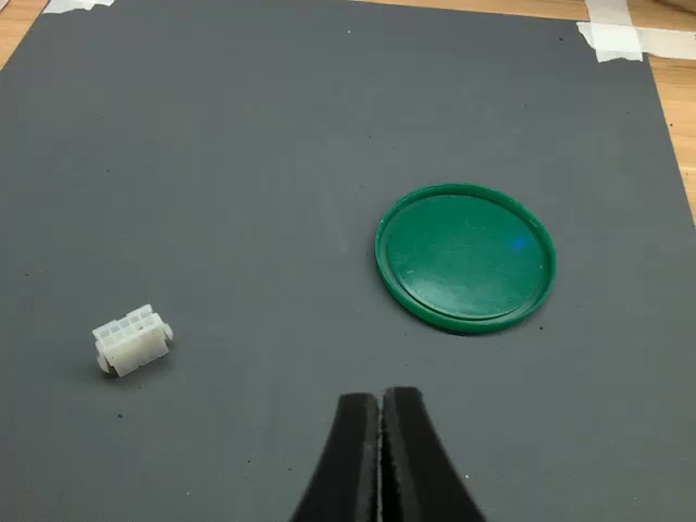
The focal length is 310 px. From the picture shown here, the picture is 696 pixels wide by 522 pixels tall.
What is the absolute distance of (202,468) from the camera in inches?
5.64
